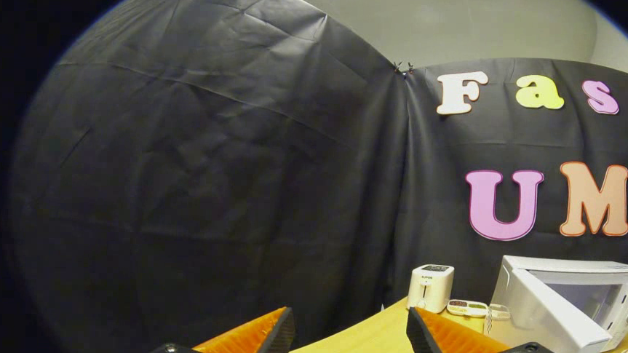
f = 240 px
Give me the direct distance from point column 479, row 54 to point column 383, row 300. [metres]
Around 1.571 m.

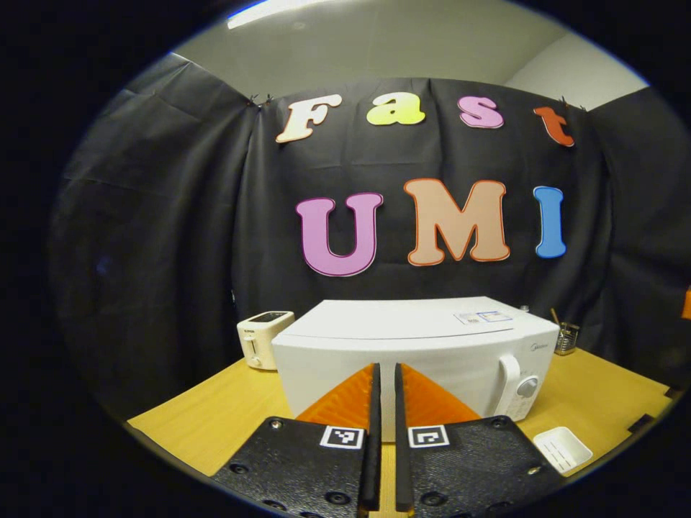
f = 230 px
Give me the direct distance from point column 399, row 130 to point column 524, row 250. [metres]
Around 0.649 m.

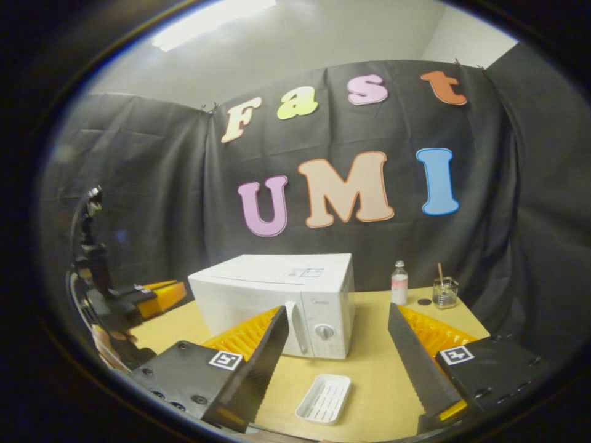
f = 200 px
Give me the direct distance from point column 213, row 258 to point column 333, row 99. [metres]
Around 1.178 m.

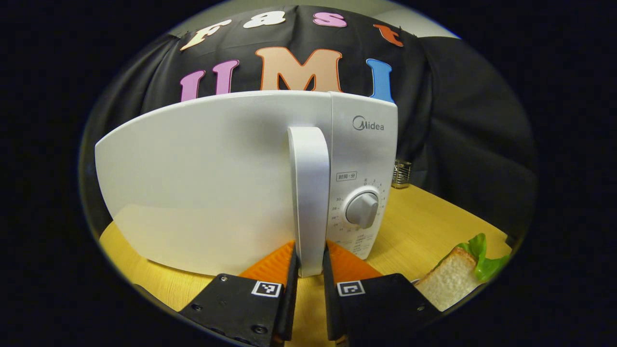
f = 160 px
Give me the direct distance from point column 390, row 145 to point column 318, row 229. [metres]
Around 0.098 m.

